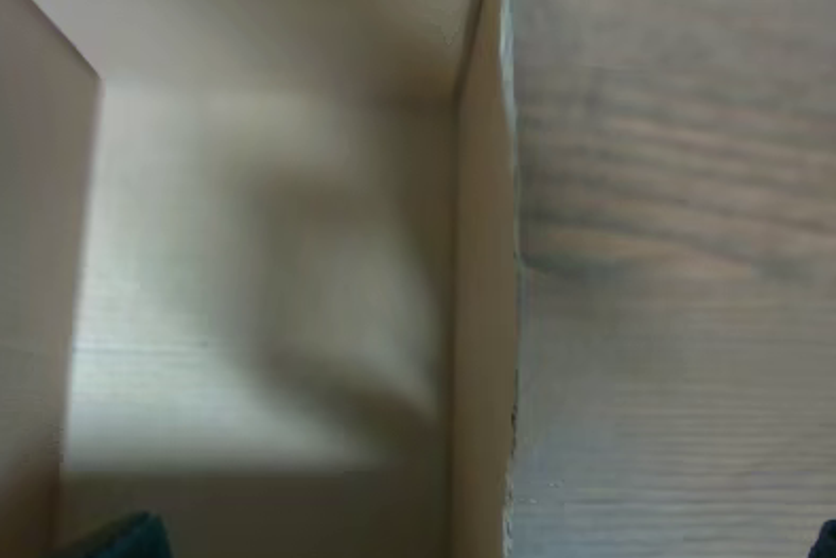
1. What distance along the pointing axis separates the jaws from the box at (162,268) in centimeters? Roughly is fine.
It's 15cm.
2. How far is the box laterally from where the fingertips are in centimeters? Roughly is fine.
It's 11cm left.
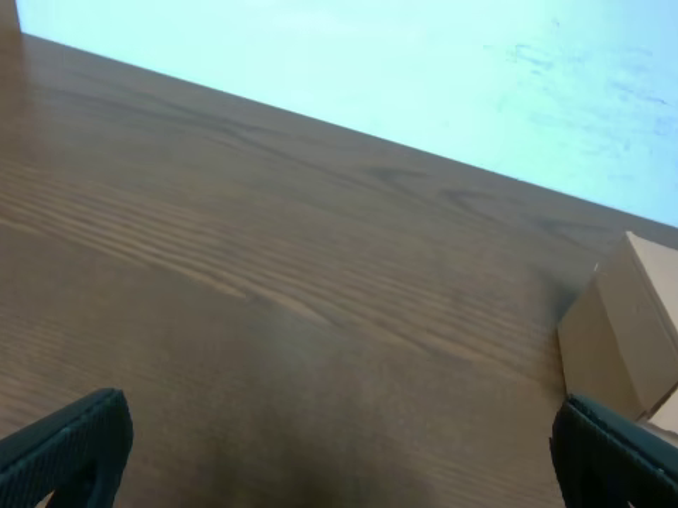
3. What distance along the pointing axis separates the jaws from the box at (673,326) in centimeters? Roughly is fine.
It's 13cm.
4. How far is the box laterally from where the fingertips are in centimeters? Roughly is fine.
It's 17cm right.
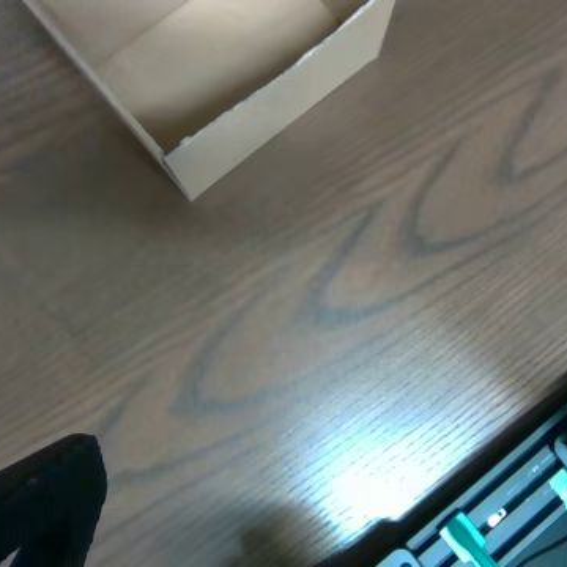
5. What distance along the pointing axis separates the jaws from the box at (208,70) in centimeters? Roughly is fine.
It's 36cm.
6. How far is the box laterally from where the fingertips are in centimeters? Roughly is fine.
It's 10cm left.
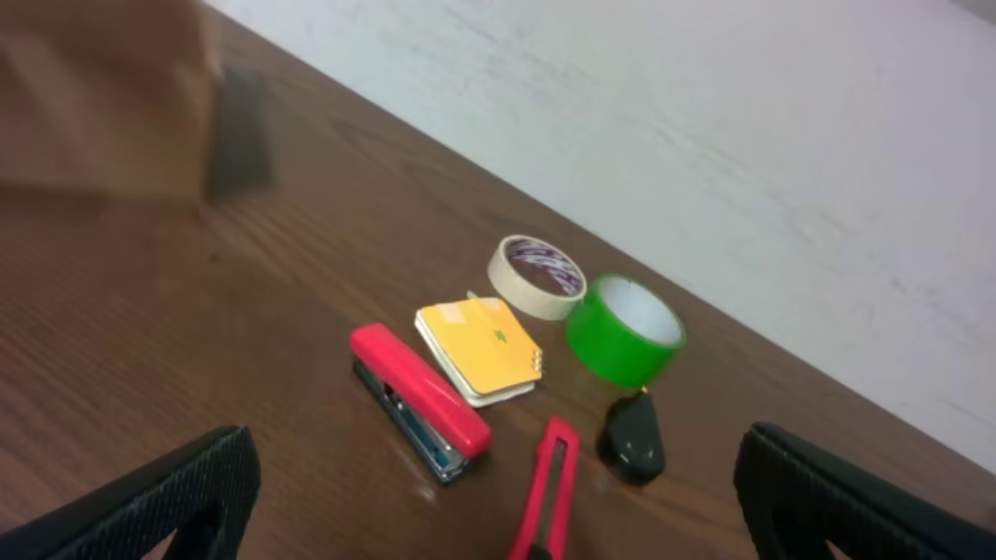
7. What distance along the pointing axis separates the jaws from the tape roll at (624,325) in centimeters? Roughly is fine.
It's 26cm.
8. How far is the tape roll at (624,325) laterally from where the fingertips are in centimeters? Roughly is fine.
It's 10cm right.
